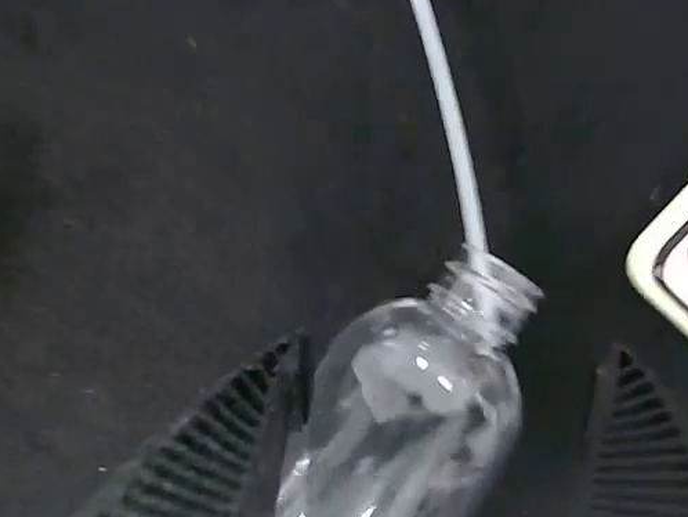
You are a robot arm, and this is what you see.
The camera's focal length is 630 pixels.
<question>Using depth, how far is the spot at 297,190 from the thin white dip tube at 449,111? Tell me briefly.</question>
<answer>Somewhere around 40 millimetres.</answer>
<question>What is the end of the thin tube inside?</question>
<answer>The neck of a clear bottle</answer>
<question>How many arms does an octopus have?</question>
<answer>Eight</answer>
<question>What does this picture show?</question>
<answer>A clear plastic bottle with a thin white tube in its open neck lies between two black ribbed gripper fingers over a dark surface, with a pale rounded object at the right edge.</answer>
<question>For the log: distance between the spot at 615,42 and the spot at 503,199? Tell me briefly.</question>
<answer>Best guess: 42 millimetres.</answer>
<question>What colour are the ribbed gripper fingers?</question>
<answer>Black</answer>
<question>How far apart, point to point, are the spot at 151,24 and the spot at 242,68? Answer in a sentence.</question>
<answer>They're about 24 millimetres apart.</answer>
<question>How far off is the thin white dip tube at 449,111 from whoever took this picture? Answer in a sentence.</question>
<answer>The depth is 145 millimetres.</answer>
